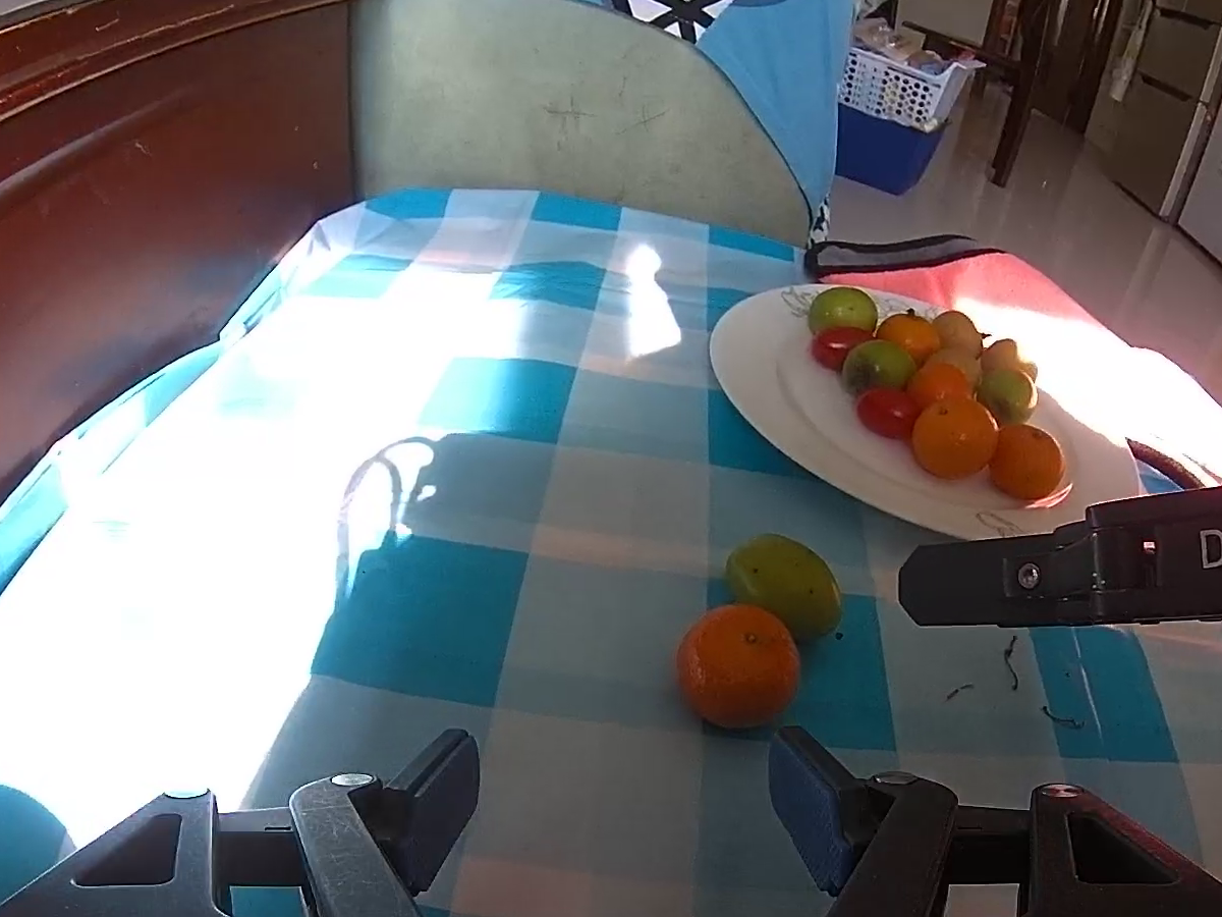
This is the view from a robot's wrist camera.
> Check whether the width of the orange at (736, 655) is under 0.7 in. Return a boolean.
False
> Please compare the green fruit at (781, 577) and the red tomato at (889, 411) and say which is nearer to the camera.
The green fruit.
